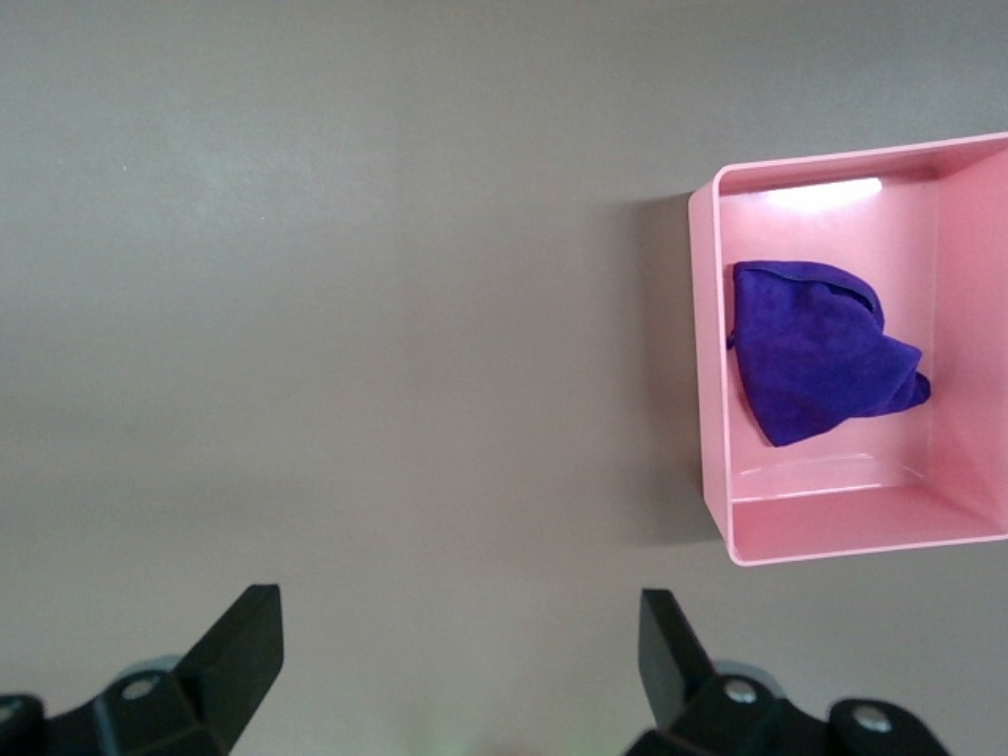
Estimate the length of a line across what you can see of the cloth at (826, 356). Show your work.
Actual size ~ 14.6 cm
Edge pixels: (798, 262), (845, 420)
Size in the image = sqrt((845 - 798)**2 + (420 - 262)**2) = 165 px
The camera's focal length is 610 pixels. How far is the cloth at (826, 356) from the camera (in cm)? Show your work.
Depth = focal length * actual size / size in the image = 610 * 14.6 / 165 = 54.0 cm
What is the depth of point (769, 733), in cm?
9.6
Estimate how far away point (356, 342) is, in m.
0.57
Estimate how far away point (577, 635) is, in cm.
62.9
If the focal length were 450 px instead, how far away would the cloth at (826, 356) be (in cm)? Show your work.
Depth = focal length * actual size / size in the image = 450 * 14.6 / 165 = 39.8 cm
